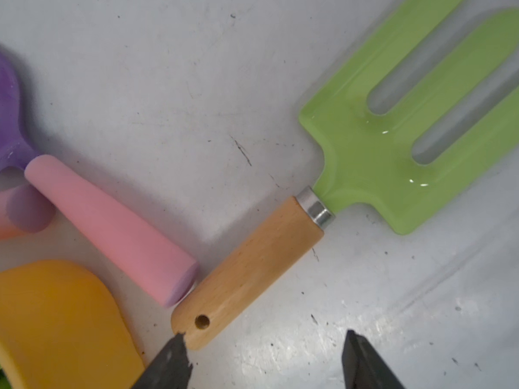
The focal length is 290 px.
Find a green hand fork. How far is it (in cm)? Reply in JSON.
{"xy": [372, 172], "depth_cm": 12.6}
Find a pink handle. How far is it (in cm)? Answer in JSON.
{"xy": [133, 245], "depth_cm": 13.9}
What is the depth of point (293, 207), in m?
0.12
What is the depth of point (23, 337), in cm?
11.6
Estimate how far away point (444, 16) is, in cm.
11.6
